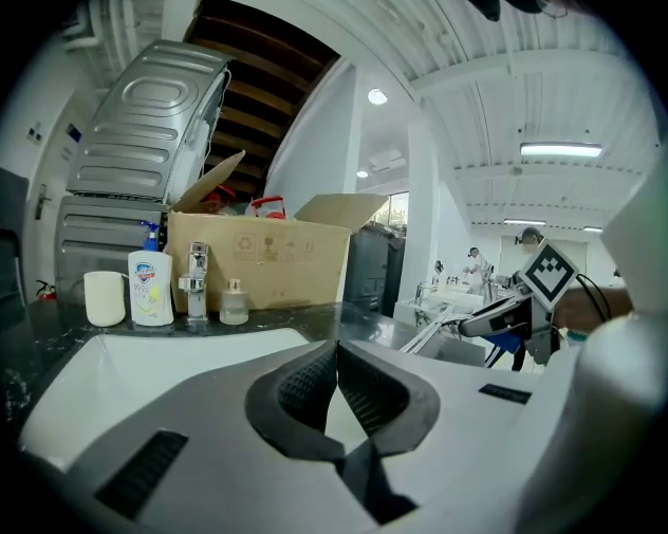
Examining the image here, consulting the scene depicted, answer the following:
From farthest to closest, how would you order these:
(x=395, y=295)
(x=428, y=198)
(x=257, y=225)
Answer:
(x=395, y=295) > (x=428, y=198) > (x=257, y=225)

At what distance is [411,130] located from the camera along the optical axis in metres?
1.428

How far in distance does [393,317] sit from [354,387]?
96.7 centimetres

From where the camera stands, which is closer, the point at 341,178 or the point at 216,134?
the point at 341,178

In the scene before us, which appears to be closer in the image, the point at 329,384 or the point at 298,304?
the point at 329,384

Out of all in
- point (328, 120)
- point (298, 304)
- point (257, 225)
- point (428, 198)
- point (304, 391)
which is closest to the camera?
point (304, 391)

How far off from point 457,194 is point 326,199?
12.491ft

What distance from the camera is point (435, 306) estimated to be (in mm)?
1114

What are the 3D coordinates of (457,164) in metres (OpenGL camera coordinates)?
(2.293, 1.912, -2.218)

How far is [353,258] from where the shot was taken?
3.913 ft

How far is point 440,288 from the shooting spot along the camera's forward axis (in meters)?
1.385

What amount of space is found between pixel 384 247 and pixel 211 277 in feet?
4.379

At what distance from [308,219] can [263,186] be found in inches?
67.61

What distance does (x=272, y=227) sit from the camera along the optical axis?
0.405 metres

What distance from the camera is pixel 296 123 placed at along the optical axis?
1.518m

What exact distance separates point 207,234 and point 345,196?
71.3cm

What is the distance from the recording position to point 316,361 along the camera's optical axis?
3.25 inches

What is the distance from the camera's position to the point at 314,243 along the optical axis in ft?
1.622

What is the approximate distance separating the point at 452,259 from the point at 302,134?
4474mm

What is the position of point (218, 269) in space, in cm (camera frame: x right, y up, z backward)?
(-29.1, -0.6, -35.2)

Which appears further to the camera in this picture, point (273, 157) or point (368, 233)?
point (273, 157)

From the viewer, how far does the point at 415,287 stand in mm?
1369

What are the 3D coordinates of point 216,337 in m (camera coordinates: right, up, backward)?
(-0.234, -0.142, -0.262)
